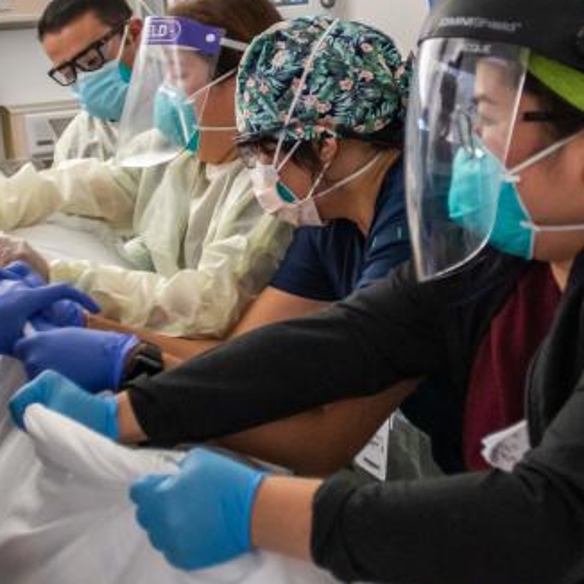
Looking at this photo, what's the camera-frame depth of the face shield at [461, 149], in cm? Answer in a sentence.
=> From where the picture was taken, the face shield at [461, 149] is about 96.0 cm away.
